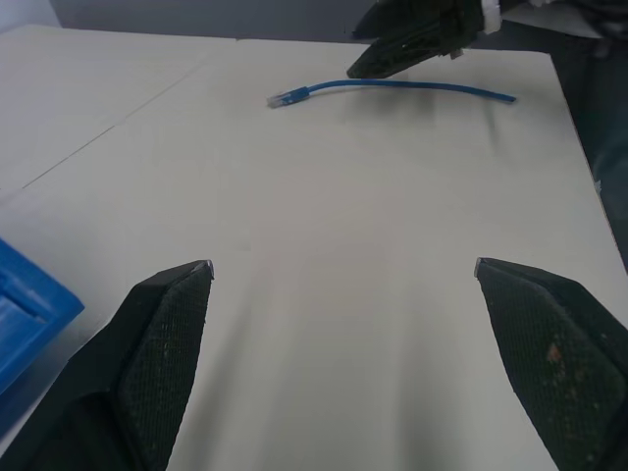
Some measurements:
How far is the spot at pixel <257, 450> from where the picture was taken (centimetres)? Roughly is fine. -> 14 centimetres or so.
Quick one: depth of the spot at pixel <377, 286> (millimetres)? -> Maybe 198 millimetres.
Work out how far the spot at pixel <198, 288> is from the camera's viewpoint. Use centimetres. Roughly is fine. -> About 9 centimetres from the camera.
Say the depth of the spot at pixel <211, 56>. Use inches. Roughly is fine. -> Around 19 inches.
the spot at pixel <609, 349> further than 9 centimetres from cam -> No.
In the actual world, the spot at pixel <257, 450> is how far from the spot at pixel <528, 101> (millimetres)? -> 358 millimetres or so.
